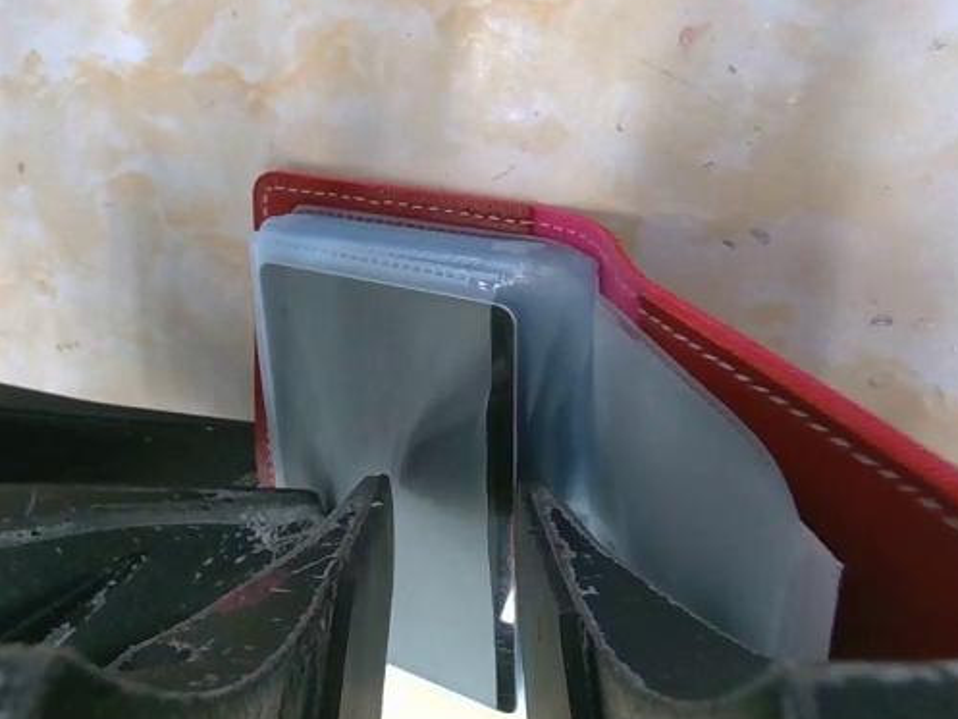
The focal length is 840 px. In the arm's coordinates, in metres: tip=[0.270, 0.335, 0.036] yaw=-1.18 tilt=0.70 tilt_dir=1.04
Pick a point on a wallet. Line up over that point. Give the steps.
Wallet: pixel (922, 577)
Going straight down, the gripper lands at: (454, 490)
Offset right in the image ≈ 0.076 m
Offset up in the image ≈ 0.002 m
Image right, in the arm's axes = (cos(yaw), sin(yaw)) = (cos(-1.18), sin(-1.18)) = (0.381, -0.925)
Image up, in the arm's axes = (-sin(yaw), cos(yaw)) = (0.925, 0.381)
Move = offset right × image right + offset up × image up = 0.076 × (0.381, -0.925) + 0.002 × (0.925, 0.381) = (0.031, -0.070) m
Target = tip + move = (0.270, 0.335) + (0.031, -0.070) = (0.301, 0.265) m
Length of the move = √(0.031² + (-0.070)²) = 0.077 m
Lined up before moving (within 0.02 m)? 0.077 ≥ 0.02, so no
